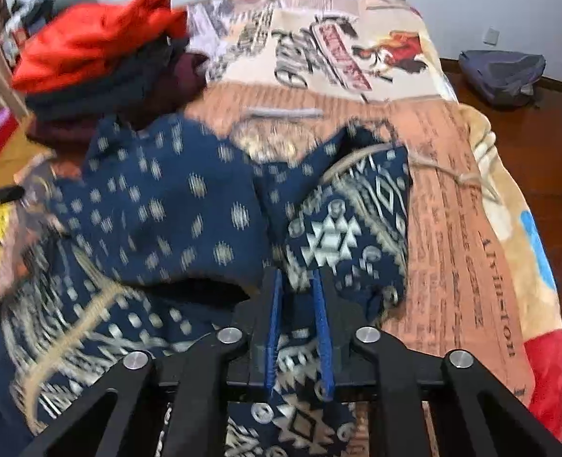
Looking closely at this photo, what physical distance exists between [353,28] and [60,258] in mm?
665

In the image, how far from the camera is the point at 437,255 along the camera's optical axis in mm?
191

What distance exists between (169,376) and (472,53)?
5.078 feet

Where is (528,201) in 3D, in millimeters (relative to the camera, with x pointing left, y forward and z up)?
(-863, 799, 77)

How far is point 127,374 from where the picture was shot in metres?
0.062

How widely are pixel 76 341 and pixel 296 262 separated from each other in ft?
0.549

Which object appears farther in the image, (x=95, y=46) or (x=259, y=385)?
(x=95, y=46)

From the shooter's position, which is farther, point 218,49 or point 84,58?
point 218,49

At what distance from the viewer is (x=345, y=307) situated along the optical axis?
95 mm

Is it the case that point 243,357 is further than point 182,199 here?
No

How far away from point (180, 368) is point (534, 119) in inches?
64.16

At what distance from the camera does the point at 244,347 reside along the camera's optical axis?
0.254ft

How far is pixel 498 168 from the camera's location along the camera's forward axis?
0.292 metres

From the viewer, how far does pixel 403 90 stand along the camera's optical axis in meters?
0.440

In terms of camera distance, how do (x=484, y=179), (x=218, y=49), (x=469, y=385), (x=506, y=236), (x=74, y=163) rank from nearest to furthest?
(x=469, y=385), (x=506, y=236), (x=484, y=179), (x=74, y=163), (x=218, y=49)

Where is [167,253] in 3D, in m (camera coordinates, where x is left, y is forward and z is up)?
(0.073, 0.186, -0.017)

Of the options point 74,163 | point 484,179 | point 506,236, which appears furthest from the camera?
point 74,163

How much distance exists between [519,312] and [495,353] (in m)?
0.049

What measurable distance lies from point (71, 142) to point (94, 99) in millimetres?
87

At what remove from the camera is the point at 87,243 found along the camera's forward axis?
0.737 ft

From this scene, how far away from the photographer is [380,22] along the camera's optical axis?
21.26 inches

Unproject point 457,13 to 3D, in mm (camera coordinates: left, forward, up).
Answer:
(-843, 990, 1014)

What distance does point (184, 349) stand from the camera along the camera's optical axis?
17.1 centimetres
